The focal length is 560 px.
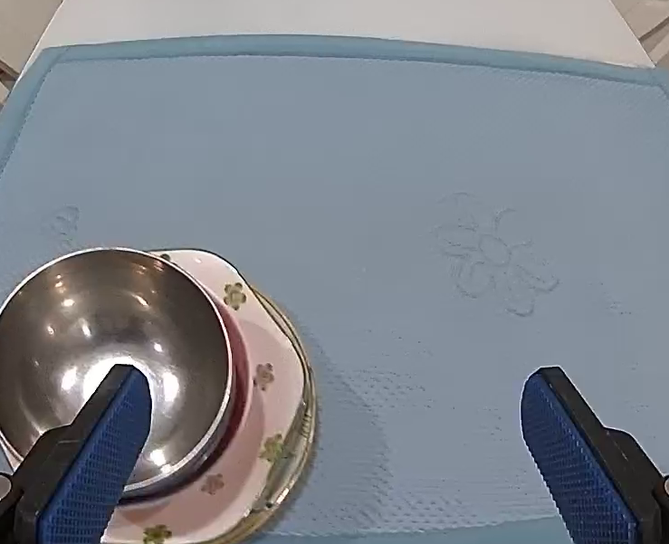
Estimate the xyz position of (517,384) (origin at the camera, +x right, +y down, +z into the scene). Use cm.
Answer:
(12.9, 8.1, 38.0)

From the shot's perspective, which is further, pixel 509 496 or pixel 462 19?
pixel 462 19

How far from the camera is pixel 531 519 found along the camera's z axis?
330mm

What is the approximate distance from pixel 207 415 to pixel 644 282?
37.6cm

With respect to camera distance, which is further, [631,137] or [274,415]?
[631,137]

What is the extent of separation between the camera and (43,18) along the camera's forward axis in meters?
0.65

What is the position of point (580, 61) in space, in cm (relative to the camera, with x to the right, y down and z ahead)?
(28.6, -23.8, 57.3)

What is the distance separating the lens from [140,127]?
18.74 inches

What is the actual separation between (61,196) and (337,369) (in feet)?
0.89

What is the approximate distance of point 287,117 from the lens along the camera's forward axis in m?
0.49

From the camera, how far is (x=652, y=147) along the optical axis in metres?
0.51

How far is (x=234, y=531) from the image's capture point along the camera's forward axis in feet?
0.91

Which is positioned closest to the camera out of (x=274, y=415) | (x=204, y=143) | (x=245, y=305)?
(x=274, y=415)

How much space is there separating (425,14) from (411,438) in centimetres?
49.2

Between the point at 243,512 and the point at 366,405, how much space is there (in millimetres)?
120

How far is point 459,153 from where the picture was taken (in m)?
0.48

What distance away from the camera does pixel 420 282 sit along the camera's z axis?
0.42 metres

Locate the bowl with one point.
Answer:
[108, 363]
